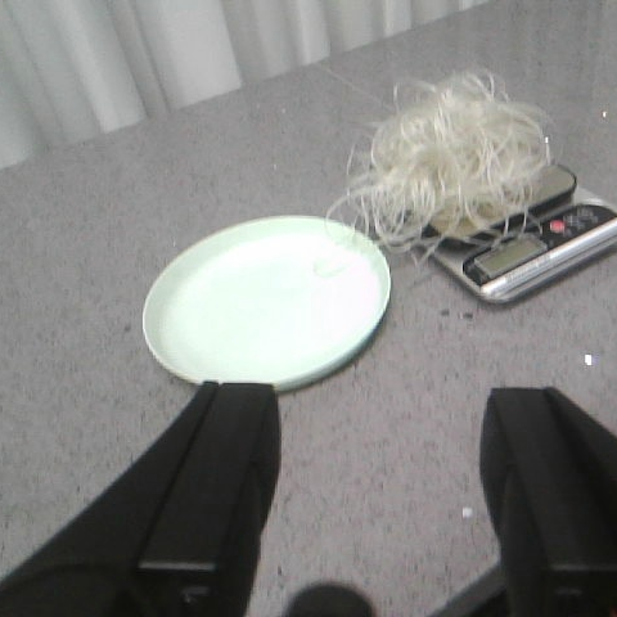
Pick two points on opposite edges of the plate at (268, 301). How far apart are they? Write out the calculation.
Real span ≈ 18.1 cm
Edge pixels: (144, 303), (388, 303)
Span in the image = 388 - 144 = 244 px
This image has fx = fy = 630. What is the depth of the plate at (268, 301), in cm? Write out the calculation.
Depth = focal length * real span / span in the image = 630 * 18.1 / 244 = 46.7 cm
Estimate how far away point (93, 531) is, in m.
0.08
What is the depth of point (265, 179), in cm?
62.2
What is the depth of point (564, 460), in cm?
9.4
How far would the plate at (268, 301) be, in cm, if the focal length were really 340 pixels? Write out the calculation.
Depth = focal length * real span / span in the image = 340 * 18.1 / 244 = 25.2 cm
